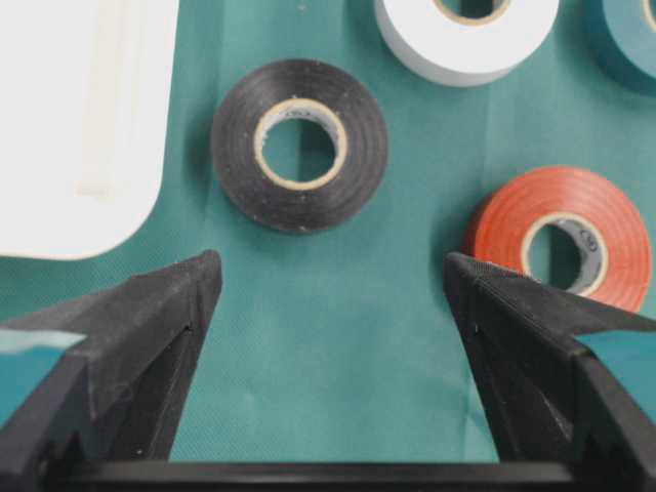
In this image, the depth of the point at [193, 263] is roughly 15.0 cm.
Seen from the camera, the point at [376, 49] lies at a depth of 28.3 cm.
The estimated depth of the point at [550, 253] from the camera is 28.2 cm.
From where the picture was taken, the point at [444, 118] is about 28.3 cm away.
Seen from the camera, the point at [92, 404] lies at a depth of 9.6 cm.
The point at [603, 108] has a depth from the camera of 29.0 cm.
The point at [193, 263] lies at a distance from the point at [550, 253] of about 18.5 cm.
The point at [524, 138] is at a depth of 28.6 cm.
